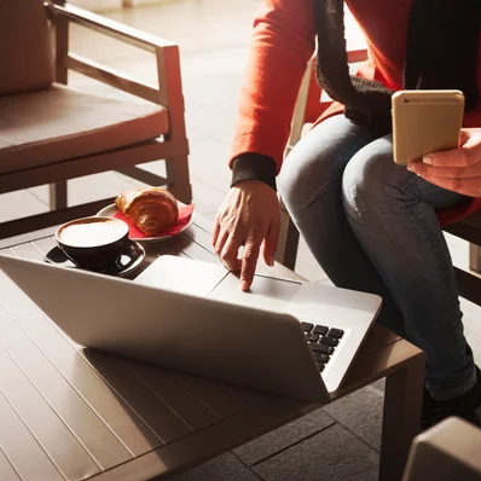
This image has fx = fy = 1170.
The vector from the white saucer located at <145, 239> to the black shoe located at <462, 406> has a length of 0.57m.
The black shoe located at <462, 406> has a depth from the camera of 1.88m.
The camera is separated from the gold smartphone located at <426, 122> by 1.56m.
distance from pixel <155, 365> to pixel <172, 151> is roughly 1.05m
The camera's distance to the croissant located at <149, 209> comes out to 1.83m.
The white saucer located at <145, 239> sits 1.81m from the camera.
